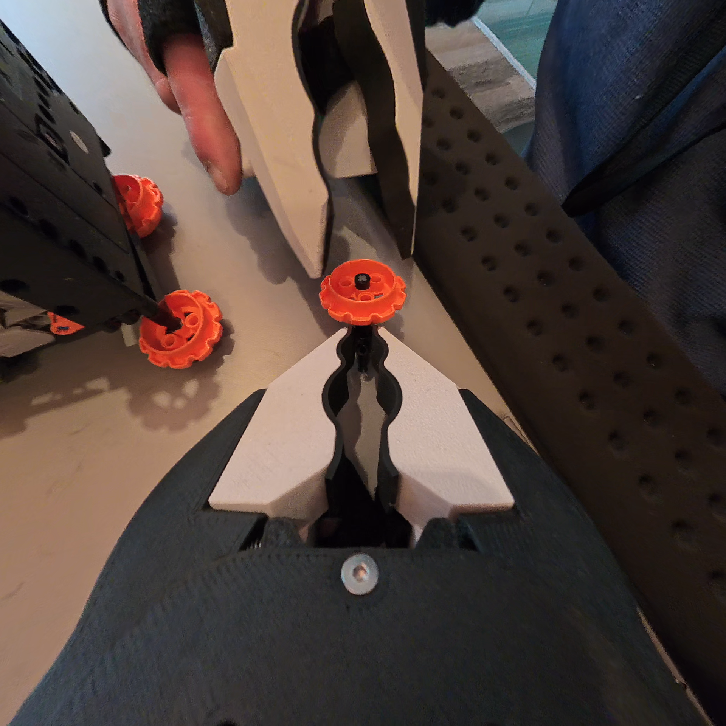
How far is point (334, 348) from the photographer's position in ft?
0.379

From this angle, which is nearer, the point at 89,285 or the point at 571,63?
the point at 89,285

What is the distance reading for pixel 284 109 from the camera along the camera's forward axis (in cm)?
9.1

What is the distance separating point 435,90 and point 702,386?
0.242 metres

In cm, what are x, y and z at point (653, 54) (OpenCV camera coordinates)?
(14.8, -15.8, 15.6)

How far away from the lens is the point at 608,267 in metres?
0.176

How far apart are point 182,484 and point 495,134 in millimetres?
257

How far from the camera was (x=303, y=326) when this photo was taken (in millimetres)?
167

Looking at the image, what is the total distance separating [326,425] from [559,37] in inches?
12.20

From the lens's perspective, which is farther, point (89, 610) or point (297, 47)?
point (297, 47)

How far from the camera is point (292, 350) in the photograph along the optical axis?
0.531 feet

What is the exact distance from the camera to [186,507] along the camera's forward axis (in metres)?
0.063

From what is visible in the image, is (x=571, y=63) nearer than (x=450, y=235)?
No

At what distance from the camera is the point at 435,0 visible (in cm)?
22.9

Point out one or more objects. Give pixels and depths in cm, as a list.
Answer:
- short black axle (362, 349): 14.9 cm
- black studded plate (550, 314): 16.2 cm
- black model (59, 243): 8.7 cm
- orange toothed wheel (362, 292): 14.0 cm

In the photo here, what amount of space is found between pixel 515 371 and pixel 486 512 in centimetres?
11.0

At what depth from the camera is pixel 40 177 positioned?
0.298 ft

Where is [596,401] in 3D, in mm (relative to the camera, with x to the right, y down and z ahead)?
(114, 19, 149)
